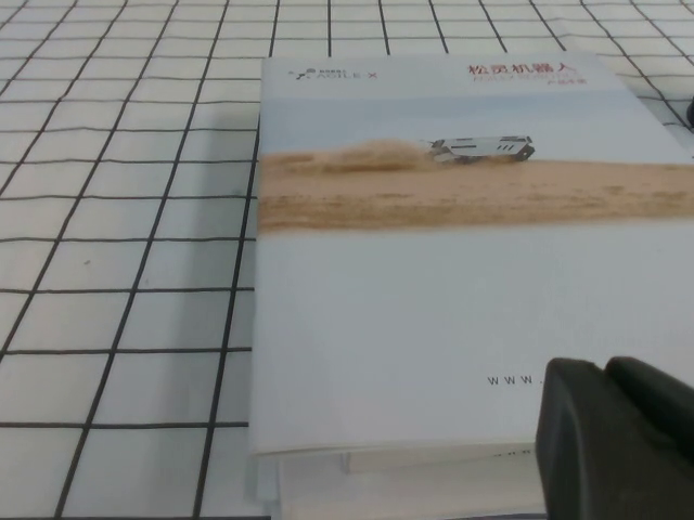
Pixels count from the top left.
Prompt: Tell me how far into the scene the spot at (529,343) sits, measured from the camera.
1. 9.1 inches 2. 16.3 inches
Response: 1.

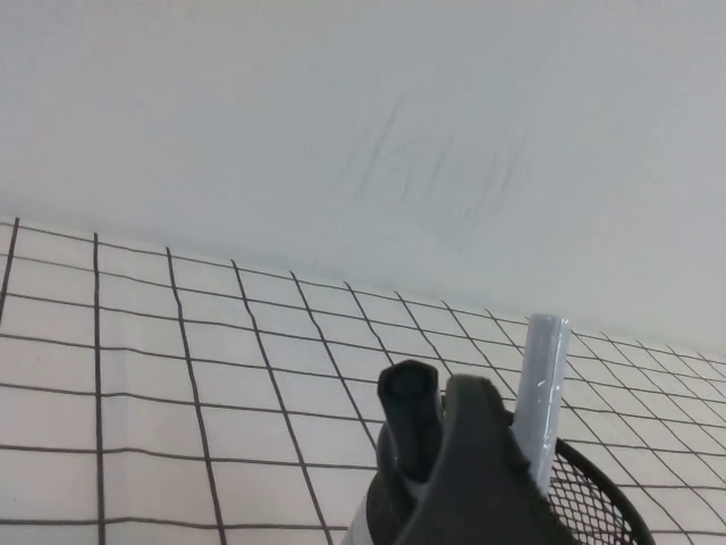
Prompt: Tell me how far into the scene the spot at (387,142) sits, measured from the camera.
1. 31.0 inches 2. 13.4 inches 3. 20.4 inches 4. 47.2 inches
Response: 3.

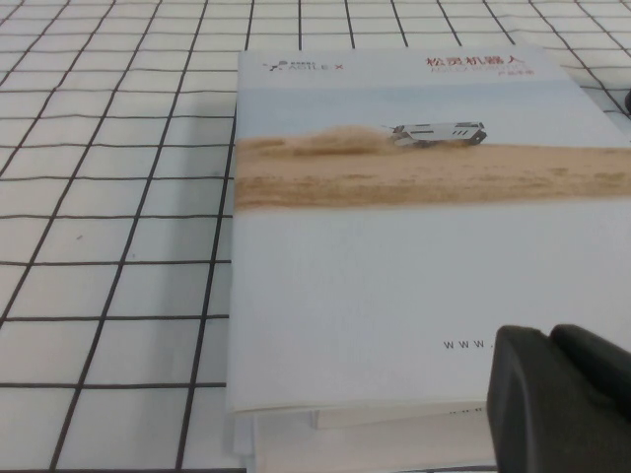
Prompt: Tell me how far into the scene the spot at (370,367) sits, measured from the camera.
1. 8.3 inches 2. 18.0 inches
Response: 1.

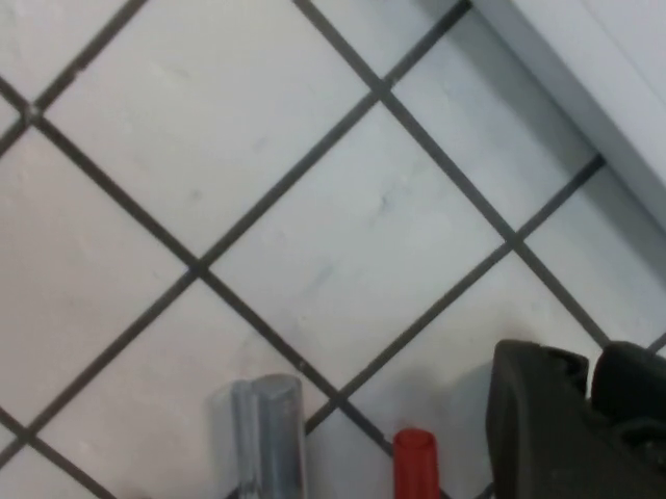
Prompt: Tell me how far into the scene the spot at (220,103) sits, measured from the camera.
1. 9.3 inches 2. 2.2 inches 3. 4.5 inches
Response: 3.

